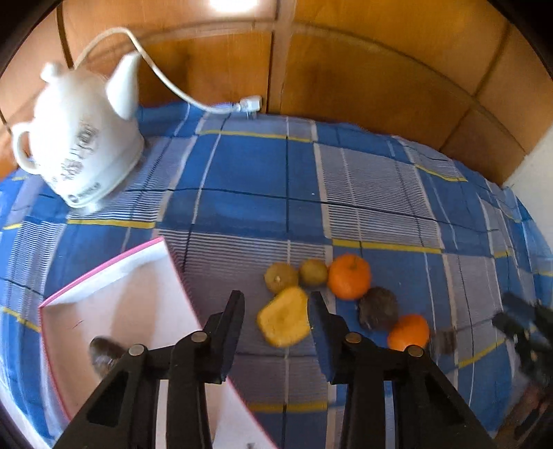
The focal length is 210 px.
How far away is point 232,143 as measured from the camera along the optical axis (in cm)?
25.5

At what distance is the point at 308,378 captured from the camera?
14.8 cm

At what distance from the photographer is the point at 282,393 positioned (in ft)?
0.460

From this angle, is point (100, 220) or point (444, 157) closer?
point (100, 220)

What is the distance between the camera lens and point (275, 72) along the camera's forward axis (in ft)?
0.814

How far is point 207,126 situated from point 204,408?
12.79 inches

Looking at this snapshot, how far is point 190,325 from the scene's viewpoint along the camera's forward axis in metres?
0.154

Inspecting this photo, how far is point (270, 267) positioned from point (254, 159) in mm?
142

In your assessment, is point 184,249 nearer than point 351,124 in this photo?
Yes

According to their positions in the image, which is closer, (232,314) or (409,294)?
(232,314)

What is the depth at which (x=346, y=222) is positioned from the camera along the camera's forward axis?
8.65 inches

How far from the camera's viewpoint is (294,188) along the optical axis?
0.760ft

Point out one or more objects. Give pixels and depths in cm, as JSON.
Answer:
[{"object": "rough dark brown fruit", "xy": [378, 308], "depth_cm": 16.1}]

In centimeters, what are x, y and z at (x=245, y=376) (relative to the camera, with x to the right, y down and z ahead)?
(-2.4, 10.8, 14.4)

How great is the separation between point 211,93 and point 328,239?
294mm

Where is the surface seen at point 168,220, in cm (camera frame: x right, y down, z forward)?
(-10.8, -2.1, 19.5)

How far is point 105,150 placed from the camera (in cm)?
15.8

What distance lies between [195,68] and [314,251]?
0.320m
